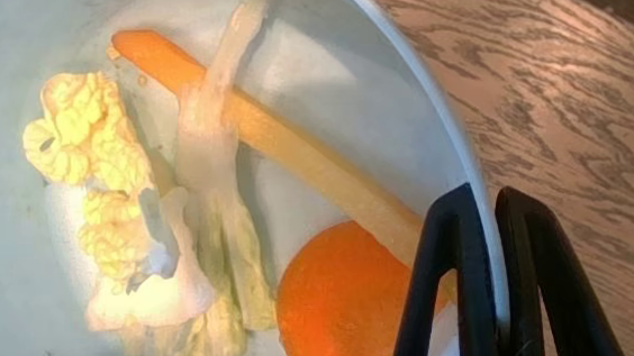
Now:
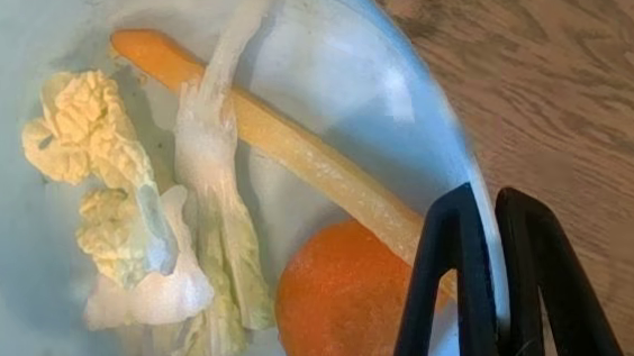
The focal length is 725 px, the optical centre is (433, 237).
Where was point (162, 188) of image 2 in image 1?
moved
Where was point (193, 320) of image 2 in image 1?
moved
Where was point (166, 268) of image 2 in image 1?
moved
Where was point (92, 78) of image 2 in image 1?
moved
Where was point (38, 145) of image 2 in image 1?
moved
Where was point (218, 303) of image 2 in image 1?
moved
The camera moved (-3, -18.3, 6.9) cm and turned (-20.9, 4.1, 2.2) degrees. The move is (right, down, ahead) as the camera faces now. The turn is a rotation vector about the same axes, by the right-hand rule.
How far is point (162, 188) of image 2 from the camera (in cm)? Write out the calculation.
Match in image 1: it moved, so can't triangulate
Depth ~ 15.4 cm
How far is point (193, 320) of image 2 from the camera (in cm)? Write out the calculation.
Match in image 1: it moved, so can't triangulate
Depth ~ 16.2 cm
